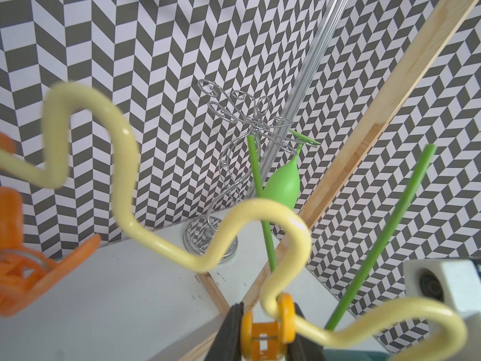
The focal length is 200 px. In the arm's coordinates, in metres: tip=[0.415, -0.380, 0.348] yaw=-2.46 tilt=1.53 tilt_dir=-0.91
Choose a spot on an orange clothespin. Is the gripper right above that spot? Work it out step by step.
Orange clothespin: pixel (262, 335)
Going straight down, the gripper lands: below the image
Error right in the image ~ 0.000 m
Error up in the image ~ -0.014 m (measured in the arm's xy plane; from this camera angle, the point appears above the landing spot)
Image right, in the arm's axes = (cos(yaw), sin(yaw)) = (cos(-2.46), sin(-2.46)) = (-0.777, -0.630)
Image up, in the arm's axes = (-sin(yaw), cos(yaw)) = (0.630, -0.777)
Move = error right * image right + error up * image up = 0.000 * (-0.777, -0.630) + (-0.014) * (0.630, -0.777) = (-0.009, 0.011) m
Goal = tip + move = (0.415, -0.380) + (-0.009, 0.011) = (0.406, -0.369) m
Distance to move = sqrt((-0.009)**2 + 0.011**2) = 0.014 m
Lined up (within 0.02 m)? 0.014 < 0.02, so yes
